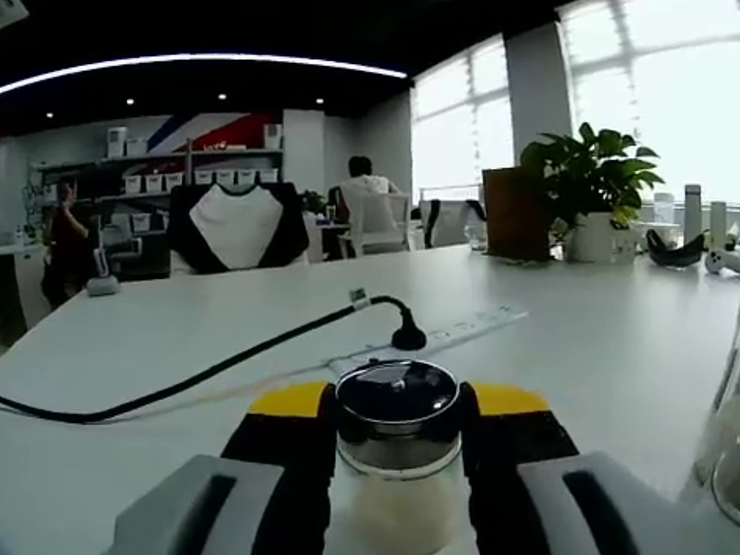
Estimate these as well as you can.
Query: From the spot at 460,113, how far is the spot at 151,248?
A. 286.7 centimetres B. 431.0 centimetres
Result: B
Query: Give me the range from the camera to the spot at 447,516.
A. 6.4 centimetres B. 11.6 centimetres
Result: B
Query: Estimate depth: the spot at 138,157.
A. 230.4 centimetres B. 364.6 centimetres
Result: B
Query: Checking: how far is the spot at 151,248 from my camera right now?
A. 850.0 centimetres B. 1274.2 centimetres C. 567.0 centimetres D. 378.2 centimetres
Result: D
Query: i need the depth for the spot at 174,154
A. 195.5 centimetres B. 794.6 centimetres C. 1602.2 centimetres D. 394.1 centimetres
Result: D
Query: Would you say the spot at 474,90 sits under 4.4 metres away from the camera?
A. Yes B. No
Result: A
